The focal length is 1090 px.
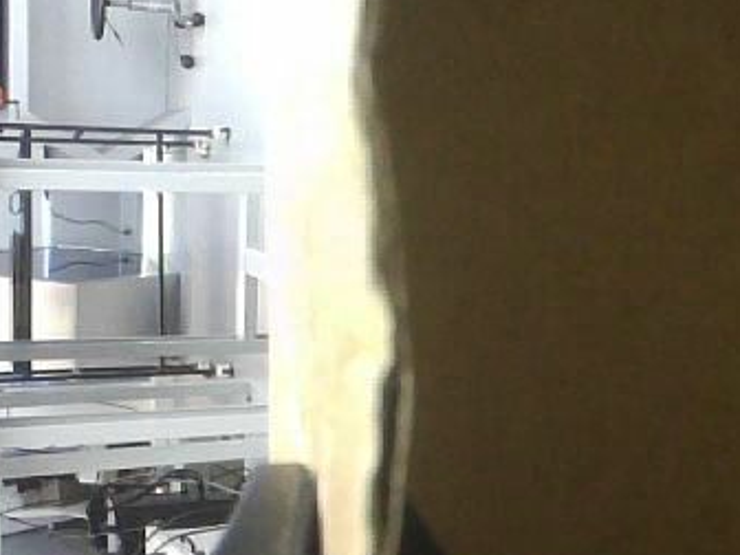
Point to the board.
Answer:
[683,219]

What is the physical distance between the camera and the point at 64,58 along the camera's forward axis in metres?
5.78

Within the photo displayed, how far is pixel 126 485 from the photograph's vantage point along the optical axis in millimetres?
3487

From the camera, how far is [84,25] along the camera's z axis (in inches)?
228.85

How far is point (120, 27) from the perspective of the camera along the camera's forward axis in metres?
5.89

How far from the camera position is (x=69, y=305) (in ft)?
18.85

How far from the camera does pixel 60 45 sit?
5.76 m

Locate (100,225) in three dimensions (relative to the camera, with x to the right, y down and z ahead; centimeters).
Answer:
(-147.1, -28.3, 587.2)

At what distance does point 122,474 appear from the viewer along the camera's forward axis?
3.48 meters

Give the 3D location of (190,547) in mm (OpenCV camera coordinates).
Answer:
(-485, 728, 2942)

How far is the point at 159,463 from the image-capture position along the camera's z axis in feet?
10.56
